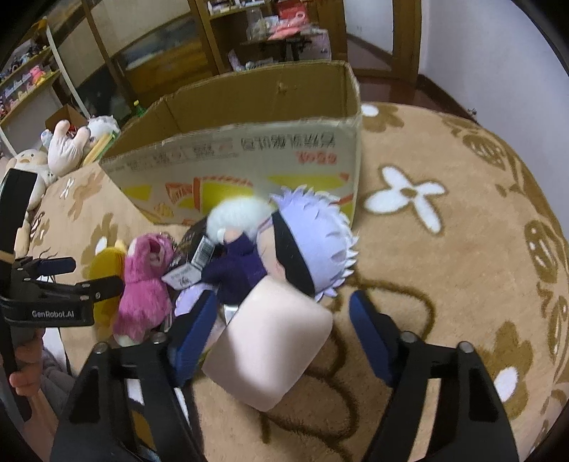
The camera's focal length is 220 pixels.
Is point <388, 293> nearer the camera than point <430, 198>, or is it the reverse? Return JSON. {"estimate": "point <388, 293>"}
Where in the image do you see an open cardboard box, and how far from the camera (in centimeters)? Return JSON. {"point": [249, 156], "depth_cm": 13}
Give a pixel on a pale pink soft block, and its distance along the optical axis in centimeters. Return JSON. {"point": [273, 345], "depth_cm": 11}
